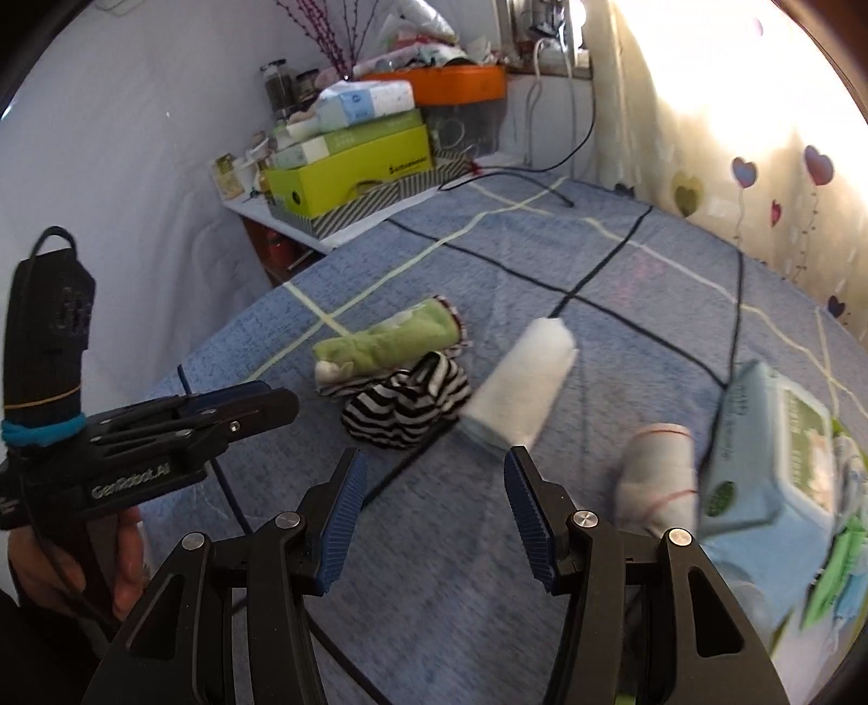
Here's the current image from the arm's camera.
i need the depth for the lime-green box
Measure in m. Don't guess: give skip if it isn't shown.
0.457 m.
Where in the image do you see the green roll, and how far from the camera (in m)? Don't guess: give skip if it isn't shown.
(391,340), 0.222 m
Is there a white roll in this image?
Yes.
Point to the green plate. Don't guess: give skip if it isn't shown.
skip
Point to a sock roll, then give the depth in m. Don't guess: give skip if it isn't shown.
(658,477), 0.133 m
